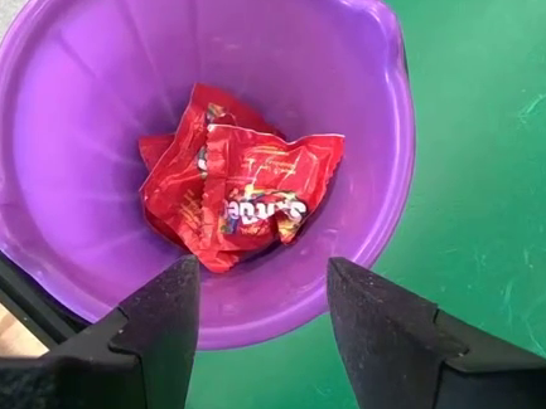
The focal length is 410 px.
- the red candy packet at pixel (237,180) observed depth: 22.3 centimeters.
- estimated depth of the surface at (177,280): 8.7 centimeters.
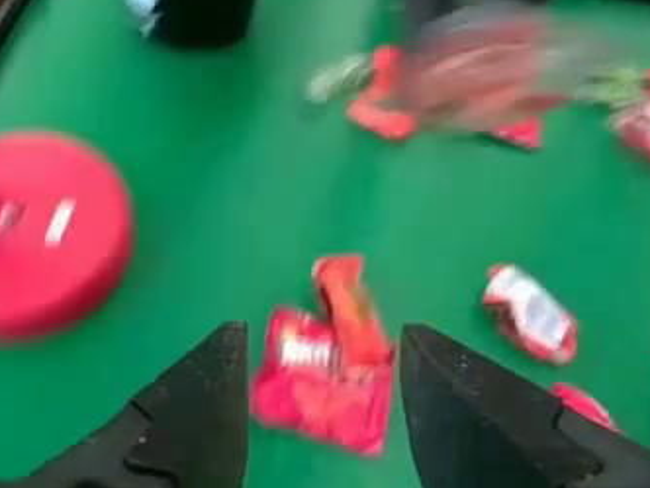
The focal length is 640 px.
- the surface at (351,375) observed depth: 37.9 centimeters.
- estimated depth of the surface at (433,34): 13.9 centimeters.
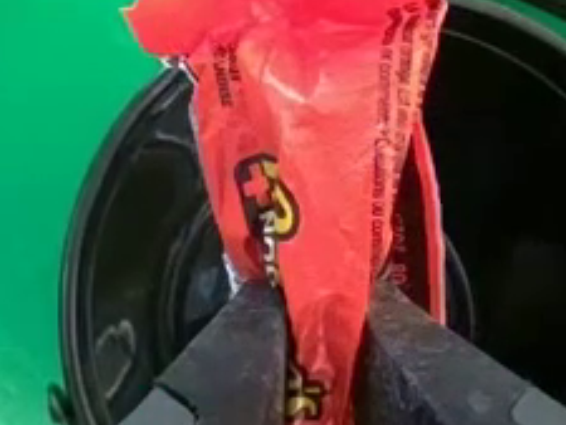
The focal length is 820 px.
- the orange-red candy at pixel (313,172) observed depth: 8.6 centimeters.
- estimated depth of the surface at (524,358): 23.8 centimeters.
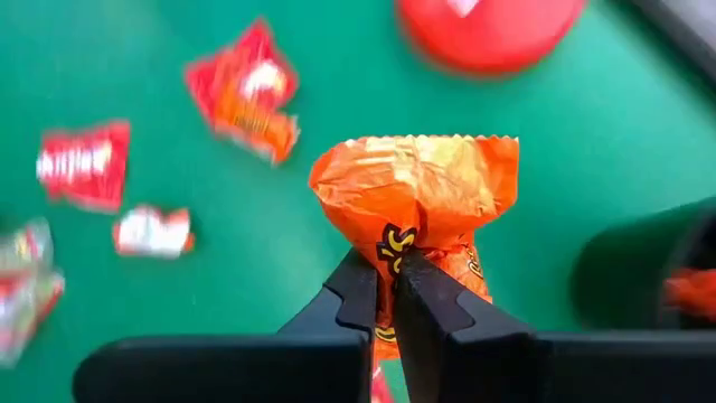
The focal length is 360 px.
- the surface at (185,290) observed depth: 29.1 centimeters.
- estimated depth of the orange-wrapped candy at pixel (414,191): 8.9 centimeters.
